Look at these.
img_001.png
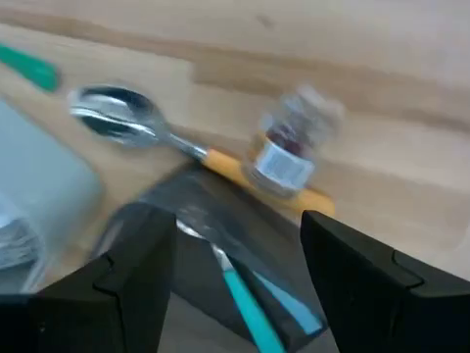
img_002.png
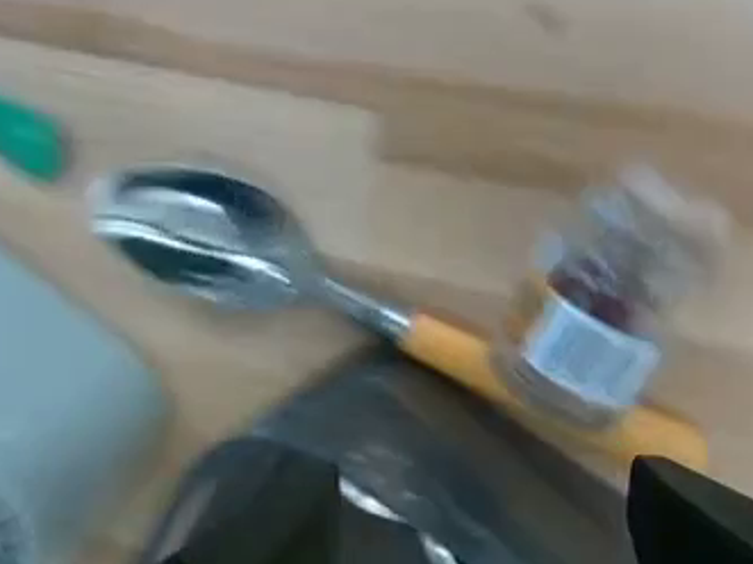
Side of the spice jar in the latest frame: right.
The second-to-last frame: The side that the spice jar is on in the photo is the right.
